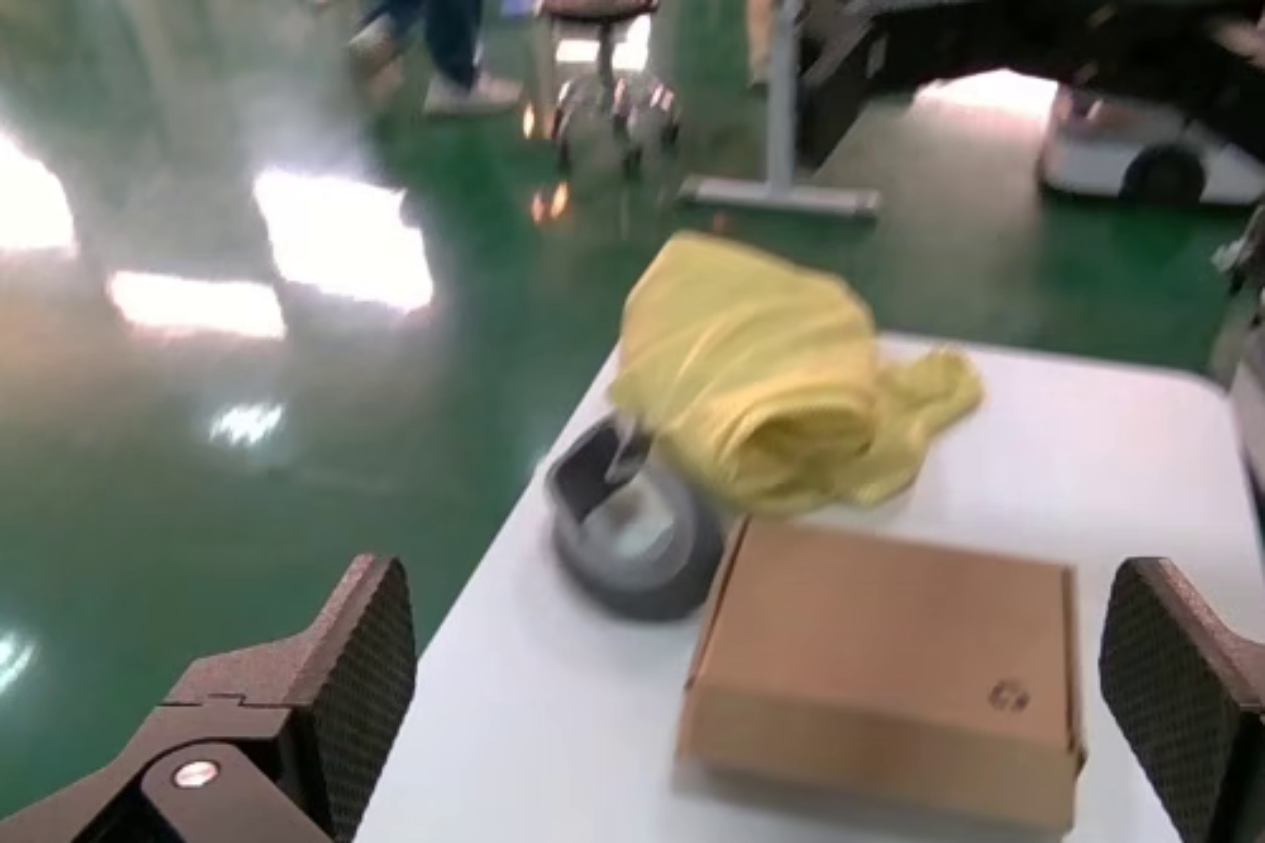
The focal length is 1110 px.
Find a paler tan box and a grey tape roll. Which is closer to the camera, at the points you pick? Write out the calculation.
Paler tan box: at (886, 661), depth ≈ 69.0 cm
Grey tape roll: at (636, 527), depth ≈ 80.9 cm
Compare the depths: 69.0 < 80.9
Closer: paler tan box
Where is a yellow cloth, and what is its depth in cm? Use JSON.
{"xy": [788, 386], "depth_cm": 92.0}
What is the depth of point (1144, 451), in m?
1.00
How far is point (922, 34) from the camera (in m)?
0.28
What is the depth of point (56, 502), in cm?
219.5
